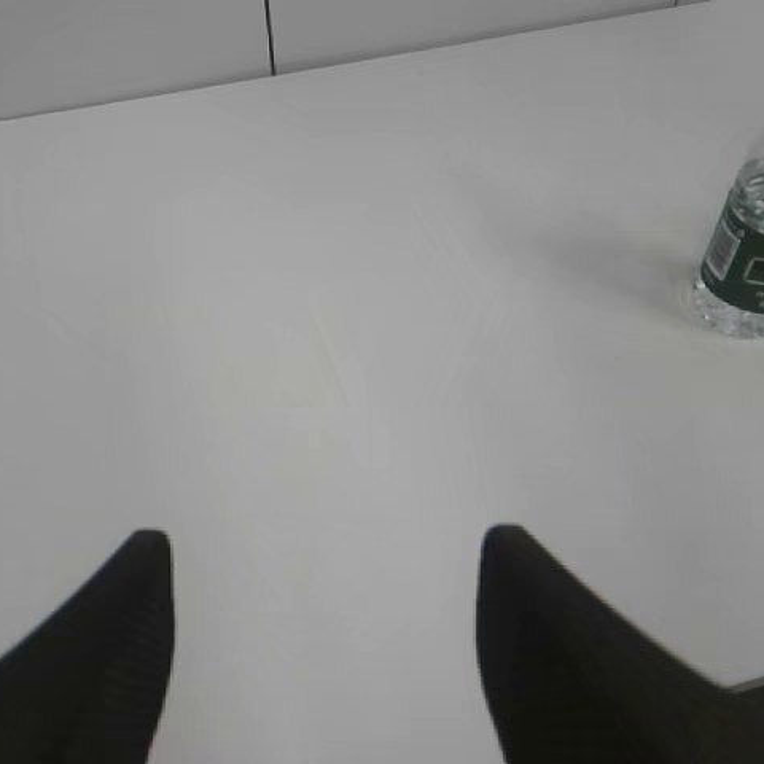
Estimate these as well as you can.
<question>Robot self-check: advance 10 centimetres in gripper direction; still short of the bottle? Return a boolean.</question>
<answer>true</answer>
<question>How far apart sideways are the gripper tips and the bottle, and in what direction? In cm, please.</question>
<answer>right by 22.9 centimetres</answer>
